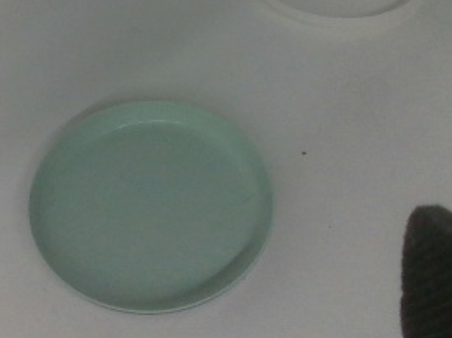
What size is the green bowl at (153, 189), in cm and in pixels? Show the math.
Actual size ≈ 18.6 cm
Edge pixels: (30, 207), (272, 207)
Size in pixels = 272 − 30 = 242 px
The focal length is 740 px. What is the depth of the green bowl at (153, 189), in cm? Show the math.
Distance from the camera = focal length × actual size / size in pixels = 740 × 18.6 / 242 = 56.9 cm
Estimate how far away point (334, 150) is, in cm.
60.3
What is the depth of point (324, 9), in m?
0.694
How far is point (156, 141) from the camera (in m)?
0.617
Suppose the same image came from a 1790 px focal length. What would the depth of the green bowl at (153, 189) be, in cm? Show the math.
Distance from the camera = focal length × actual size / size in pixels = 1790 × 18.6 / 242 = 137.6 cm
